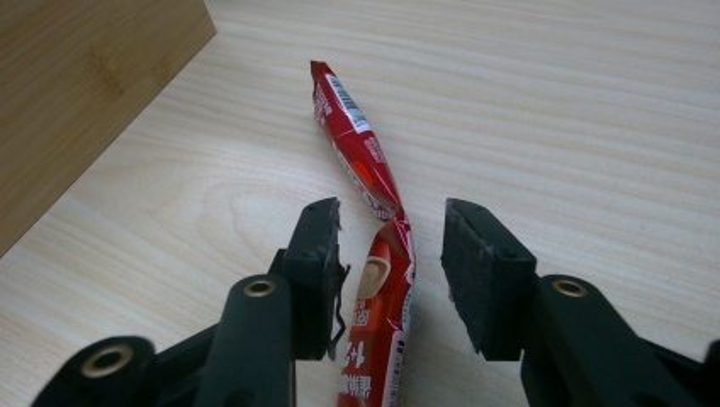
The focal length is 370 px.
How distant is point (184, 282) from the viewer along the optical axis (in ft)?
0.436

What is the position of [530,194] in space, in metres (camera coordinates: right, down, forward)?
(0.065, -0.003, 0.139)

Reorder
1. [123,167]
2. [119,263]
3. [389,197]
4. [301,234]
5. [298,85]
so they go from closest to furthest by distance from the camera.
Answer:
[301,234], [389,197], [119,263], [123,167], [298,85]

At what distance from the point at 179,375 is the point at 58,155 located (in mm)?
142

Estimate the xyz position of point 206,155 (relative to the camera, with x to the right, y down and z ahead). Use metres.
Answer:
(-0.069, -0.022, 0.165)

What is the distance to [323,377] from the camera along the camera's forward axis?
11.2 cm

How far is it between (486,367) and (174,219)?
126 millimetres

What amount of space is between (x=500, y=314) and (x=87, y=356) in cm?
6.9

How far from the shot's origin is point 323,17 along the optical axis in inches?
8.51

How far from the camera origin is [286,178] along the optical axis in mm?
154

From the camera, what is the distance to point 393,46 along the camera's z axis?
196 mm

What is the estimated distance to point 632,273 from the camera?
12.0cm

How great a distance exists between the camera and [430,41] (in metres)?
0.196

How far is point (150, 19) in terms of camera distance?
174 mm

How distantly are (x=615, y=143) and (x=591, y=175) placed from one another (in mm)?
21

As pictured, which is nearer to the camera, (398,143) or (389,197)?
(389,197)

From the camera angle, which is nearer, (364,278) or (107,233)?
(364,278)

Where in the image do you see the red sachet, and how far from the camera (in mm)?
(365, 182), 123 mm
